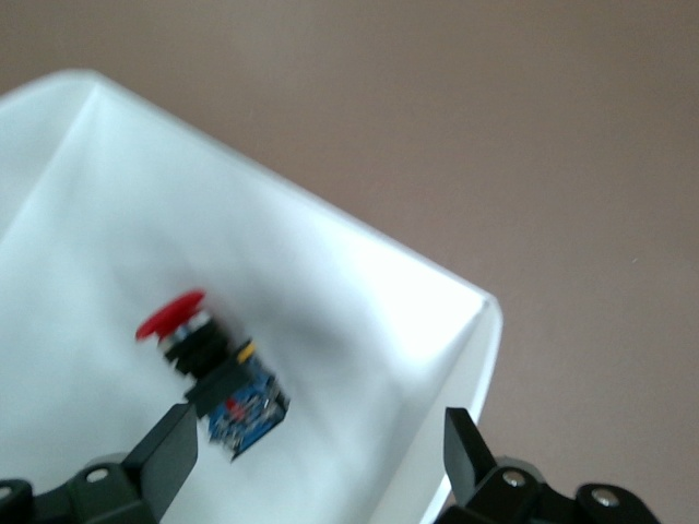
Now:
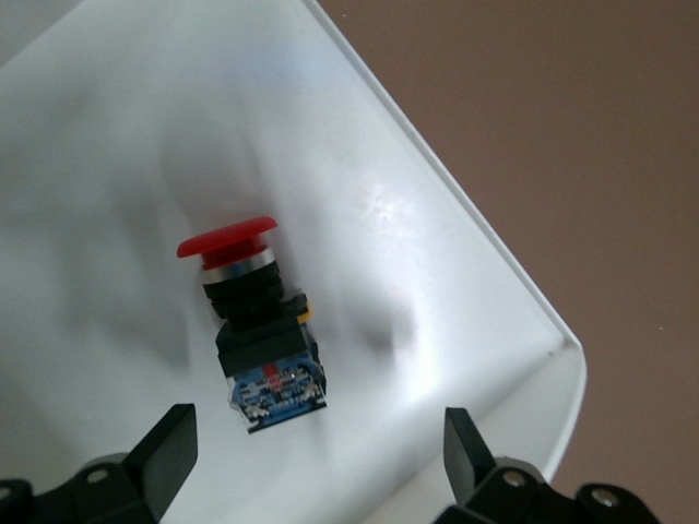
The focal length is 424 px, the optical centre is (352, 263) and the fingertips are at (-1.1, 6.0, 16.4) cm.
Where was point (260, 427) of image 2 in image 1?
[238, 453]
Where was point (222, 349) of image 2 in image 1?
[190, 399]
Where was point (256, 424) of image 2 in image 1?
[236, 451]
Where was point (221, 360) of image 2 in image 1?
[193, 406]
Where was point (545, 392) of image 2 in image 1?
[475, 349]
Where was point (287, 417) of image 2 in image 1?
[256, 438]
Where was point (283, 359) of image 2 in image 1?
[237, 391]
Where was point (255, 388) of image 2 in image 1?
[224, 421]
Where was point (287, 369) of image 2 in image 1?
[244, 398]
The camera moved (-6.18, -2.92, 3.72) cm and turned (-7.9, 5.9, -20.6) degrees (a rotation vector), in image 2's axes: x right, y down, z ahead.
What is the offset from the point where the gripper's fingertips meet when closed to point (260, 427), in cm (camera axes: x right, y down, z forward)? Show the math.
In image 1: (238, 453)
Lens distortion: small
Without the rotation = (238, 453) rotated by (7.9, -5.9, 20.6) degrees = (147, 335)
Shift in x = 147 - 260 = -113 px
Pixels from centre = 147 - 352 = -205 px
Depth = (focal length · move right - pixels from centre · move ahead) / shift = (424 · (-6.18) - (-205) · 3.72) / (-113) = (-2620.32 - (-762.6)) / (-113) = -1857.72 / (-113) = 16.4 cm
Right of the camera = (x - centre x) · depth / focal length = (260 - 352) · 16.4 / 424 = -3.6 cm
Down from the camera = (y - centre y) · depth / focal length = (427 - 263) · 16.4 / 424 = 6.3 cm
Offset = (right, down, depth) - fingertips = (-3.6, 6.3, 16.4) - (-1.1, 6.0, 16.4) = (-2.5, 0.3, 0.0) cm
Between the fingers? maybe
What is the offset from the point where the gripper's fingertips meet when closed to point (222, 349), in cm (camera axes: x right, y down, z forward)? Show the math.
In image 1: (190, 399)
Lens distortion: small
Without the rotation = (190, 399) rotated by (7.9, -5.9, 20.6) degrees = (115, 269)
Shift in x = 115 - 222 = -107 px
Pixels from centre = 115 - 352 = -237 px
Depth = (focal length · move right - pixels from centre · move ahead) / shift = (424 · (-6.18) - (-237) · 3.72) / (-107) = (-2620.32 - (-881.64)) / (-107) = -1738.68 / (-107) = 16.2 cm
Right of the camera = (x - centre x) · depth / focal length = (222 - 352) · 16.2 / 424 = -5.0 cm
Down from the camera = (y - centre y) · depth / focal length = (349 - 263) · 16.2 / 424 = 3.3 cm
Offset = (right, down, depth) - fingertips = (-5.0, 3.3, 16.2) - (-1.1, 6.0, 16.4) = (-3.9, -2.7, -0.2) cm
Between the fingers? no
